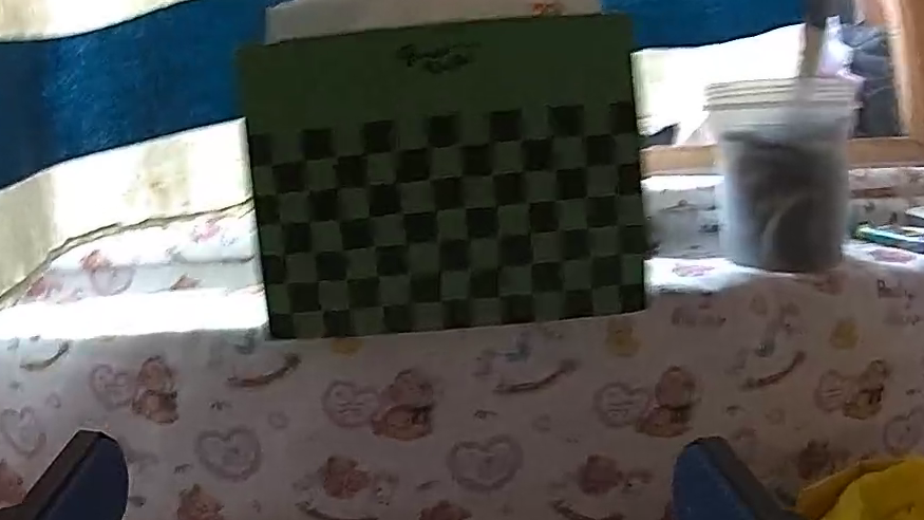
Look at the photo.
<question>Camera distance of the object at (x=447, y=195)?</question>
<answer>Roughly 10.7 in.</answer>
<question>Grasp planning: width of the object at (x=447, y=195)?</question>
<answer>Roughly 6.7 in.</answer>
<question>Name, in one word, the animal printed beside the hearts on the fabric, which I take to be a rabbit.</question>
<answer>Bear</answer>
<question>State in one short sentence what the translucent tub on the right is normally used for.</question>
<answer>It is normally used for holding or storing things.</answer>
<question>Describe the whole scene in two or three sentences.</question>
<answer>A green object with a dark checkered pattern stands upright on a surface covered by pale fabric printed with bears and hearts. To its right is a translucent tub with dark contents and something sticking out of the top, and behind is a blue and pale striped cloth lit by bright light. Dark gripper tips show at the lower left and lower right, and something yellow is in the bottom right corner.</answer>
